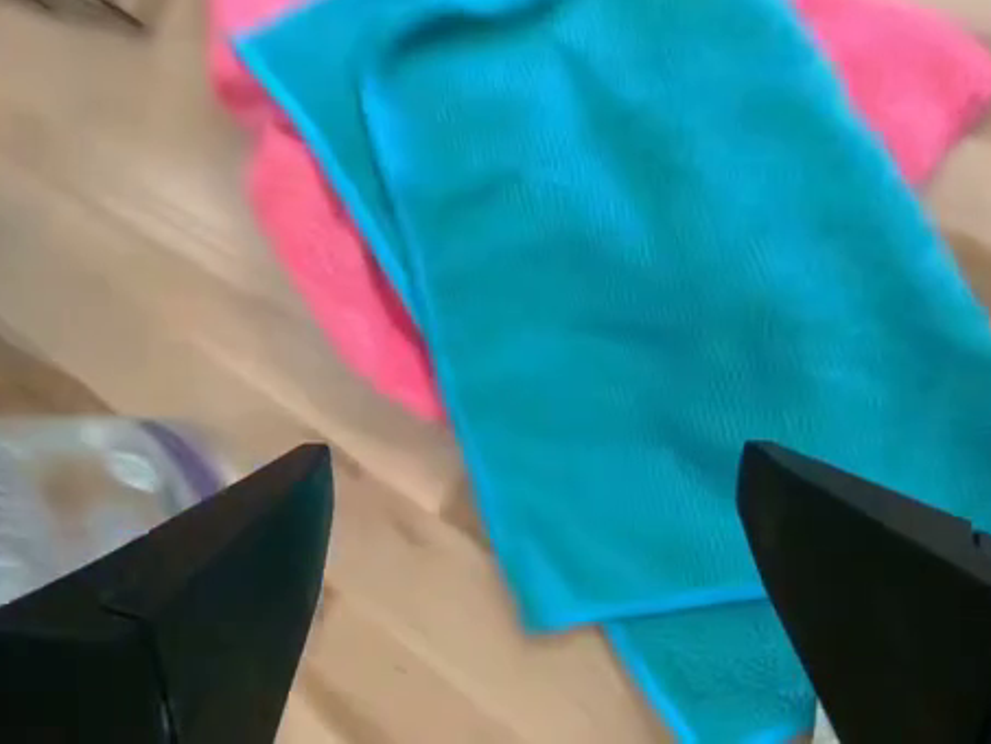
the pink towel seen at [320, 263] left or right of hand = left
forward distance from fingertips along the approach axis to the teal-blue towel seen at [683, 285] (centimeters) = 9.3
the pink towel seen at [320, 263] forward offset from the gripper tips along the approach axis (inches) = 5.4
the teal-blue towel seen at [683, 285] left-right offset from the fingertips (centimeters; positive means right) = 4.6
